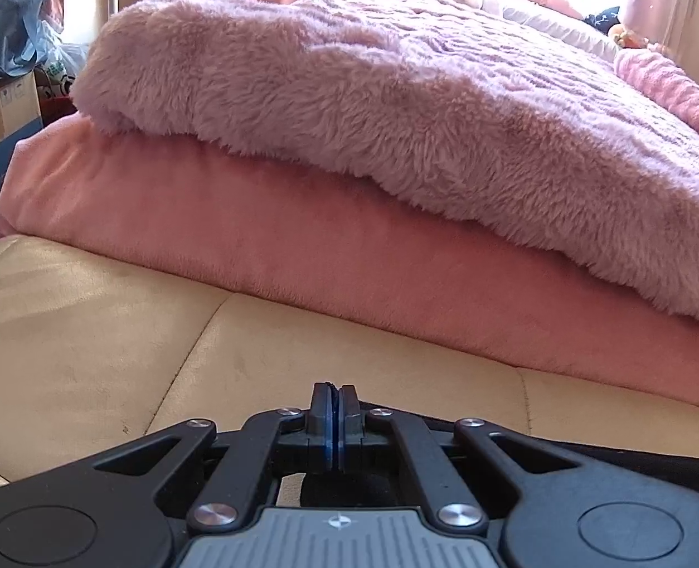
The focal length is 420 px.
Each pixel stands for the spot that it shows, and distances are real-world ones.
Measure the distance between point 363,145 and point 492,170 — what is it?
0.083 metres

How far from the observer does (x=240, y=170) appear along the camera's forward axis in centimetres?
27.3

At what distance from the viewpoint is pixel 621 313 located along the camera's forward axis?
10.53 inches

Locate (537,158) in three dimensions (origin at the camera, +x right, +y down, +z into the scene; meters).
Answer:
(0.122, -0.082, 0.242)

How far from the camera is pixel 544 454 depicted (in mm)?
78

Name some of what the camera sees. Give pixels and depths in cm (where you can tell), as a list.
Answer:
- fluffy mauve blanket (421, 107): 24.0 cm
- pants (642, 460)

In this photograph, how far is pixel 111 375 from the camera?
192 mm

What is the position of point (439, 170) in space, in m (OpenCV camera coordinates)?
(0.056, -0.071, 0.248)

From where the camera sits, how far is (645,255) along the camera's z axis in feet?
0.816

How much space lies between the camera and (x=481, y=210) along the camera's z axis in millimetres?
258

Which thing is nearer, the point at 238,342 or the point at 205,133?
the point at 238,342

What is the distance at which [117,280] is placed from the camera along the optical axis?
240mm

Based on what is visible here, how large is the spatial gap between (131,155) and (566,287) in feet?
1.118

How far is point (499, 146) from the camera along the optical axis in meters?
0.242

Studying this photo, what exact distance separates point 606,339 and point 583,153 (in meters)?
0.133

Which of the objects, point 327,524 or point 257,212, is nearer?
point 327,524

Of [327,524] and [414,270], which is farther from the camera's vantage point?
[414,270]

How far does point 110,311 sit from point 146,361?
48 mm
